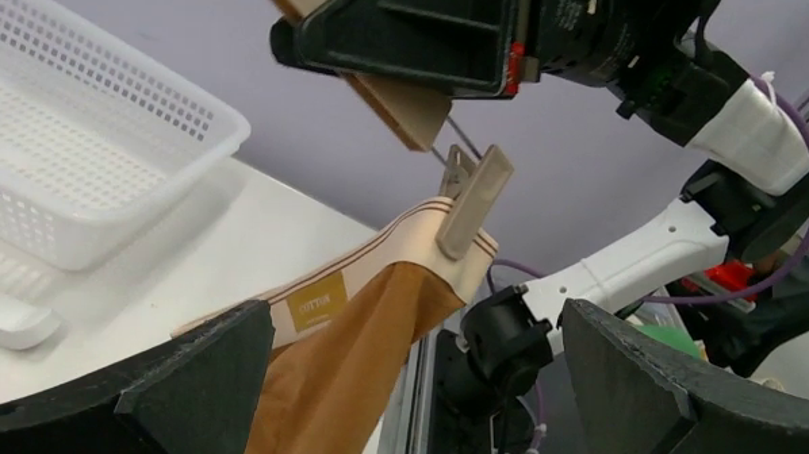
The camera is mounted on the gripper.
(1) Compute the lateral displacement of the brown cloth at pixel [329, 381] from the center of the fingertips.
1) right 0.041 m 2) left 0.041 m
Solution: 2)
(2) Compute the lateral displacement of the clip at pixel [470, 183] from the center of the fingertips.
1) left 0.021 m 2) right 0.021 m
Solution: 2)
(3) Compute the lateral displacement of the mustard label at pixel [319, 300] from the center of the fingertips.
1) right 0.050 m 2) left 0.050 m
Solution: 2)
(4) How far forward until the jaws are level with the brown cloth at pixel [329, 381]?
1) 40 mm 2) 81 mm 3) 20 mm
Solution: 3)
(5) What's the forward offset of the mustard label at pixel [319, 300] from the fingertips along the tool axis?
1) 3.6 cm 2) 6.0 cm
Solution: 2)
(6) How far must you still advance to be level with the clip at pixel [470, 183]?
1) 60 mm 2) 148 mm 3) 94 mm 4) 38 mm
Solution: 3)
